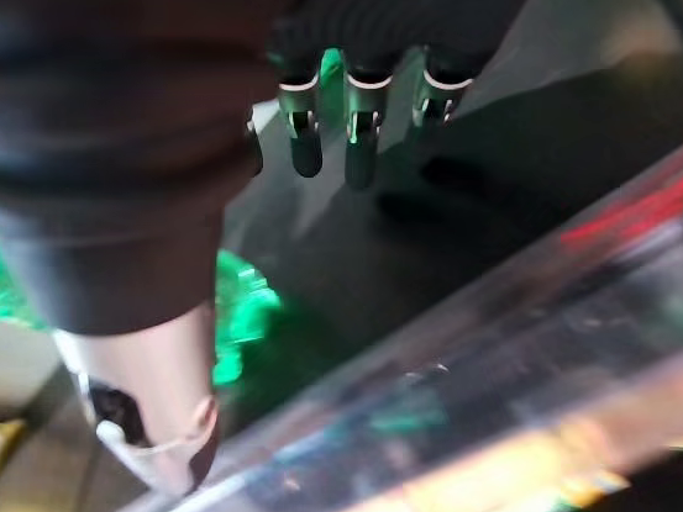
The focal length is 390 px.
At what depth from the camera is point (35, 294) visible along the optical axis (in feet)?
0.201

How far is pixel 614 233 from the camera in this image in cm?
12.1

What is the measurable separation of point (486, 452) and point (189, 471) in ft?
0.321

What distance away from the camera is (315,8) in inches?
2.59

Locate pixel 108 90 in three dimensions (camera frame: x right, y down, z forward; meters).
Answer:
(-0.027, -0.019, 0.044)

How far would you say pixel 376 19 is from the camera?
0.074 metres

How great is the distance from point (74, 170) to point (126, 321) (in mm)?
28

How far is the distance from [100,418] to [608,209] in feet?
0.472

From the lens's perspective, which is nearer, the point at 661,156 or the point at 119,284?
the point at 119,284

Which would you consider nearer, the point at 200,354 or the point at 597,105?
the point at 200,354

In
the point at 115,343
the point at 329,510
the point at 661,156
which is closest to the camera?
the point at 115,343

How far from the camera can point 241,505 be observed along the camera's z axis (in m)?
0.168

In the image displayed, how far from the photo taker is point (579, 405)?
129mm

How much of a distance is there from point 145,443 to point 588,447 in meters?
0.130

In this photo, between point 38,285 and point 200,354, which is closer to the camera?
point 38,285

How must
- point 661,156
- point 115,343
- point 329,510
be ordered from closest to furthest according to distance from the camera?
point 115,343 → point 661,156 → point 329,510

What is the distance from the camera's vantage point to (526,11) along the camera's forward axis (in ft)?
0.541

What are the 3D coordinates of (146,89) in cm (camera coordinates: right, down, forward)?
(-2.3, -2.0, 4.6)

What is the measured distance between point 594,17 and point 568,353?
0.115 metres

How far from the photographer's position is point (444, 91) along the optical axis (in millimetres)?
130

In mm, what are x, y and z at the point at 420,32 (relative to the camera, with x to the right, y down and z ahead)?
(16, -46, 83)

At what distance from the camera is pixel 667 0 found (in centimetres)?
13.2

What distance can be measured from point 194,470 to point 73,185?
7.8cm
